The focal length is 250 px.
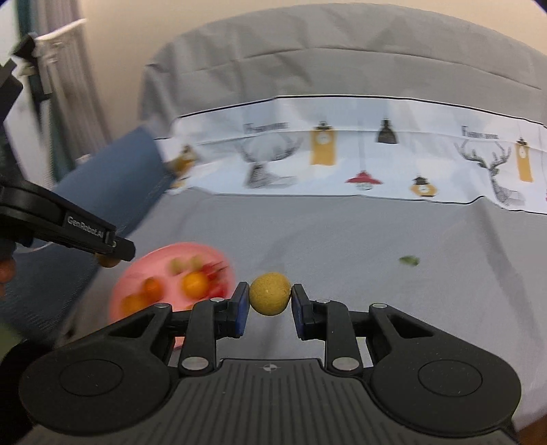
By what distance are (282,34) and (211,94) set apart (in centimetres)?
25.2

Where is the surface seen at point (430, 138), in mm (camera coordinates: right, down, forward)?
(411, -235, 537)

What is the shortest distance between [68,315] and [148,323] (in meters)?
0.384

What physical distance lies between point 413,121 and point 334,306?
0.641 meters

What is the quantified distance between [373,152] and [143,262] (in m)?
0.566

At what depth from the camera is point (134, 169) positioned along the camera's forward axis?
518 millimetres

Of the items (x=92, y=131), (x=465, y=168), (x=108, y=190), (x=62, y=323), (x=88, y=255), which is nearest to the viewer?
(x=62, y=323)

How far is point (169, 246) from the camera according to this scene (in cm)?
41.7

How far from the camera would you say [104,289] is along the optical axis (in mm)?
359

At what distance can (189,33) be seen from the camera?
0.547m

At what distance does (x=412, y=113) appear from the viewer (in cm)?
53.6

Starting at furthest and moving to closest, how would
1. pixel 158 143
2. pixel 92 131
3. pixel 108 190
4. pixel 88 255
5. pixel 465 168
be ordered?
1. pixel 92 131
2. pixel 158 143
3. pixel 465 168
4. pixel 108 190
5. pixel 88 255

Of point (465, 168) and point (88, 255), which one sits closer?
point (88, 255)

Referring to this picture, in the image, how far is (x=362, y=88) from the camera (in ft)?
1.776

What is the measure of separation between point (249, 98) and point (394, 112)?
1.242ft

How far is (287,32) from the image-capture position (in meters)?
0.505

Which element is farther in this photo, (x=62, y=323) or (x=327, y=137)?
(x=327, y=137)

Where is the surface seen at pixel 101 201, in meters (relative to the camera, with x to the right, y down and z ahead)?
(-0.333, -0.054, 0.418)

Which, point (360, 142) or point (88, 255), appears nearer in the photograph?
point (88, 255)

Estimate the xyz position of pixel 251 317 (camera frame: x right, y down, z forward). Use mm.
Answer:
(-26, 116, 322)

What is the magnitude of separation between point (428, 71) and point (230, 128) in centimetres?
57.0

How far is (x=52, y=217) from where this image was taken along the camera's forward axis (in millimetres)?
91

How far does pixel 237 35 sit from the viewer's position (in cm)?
52.9
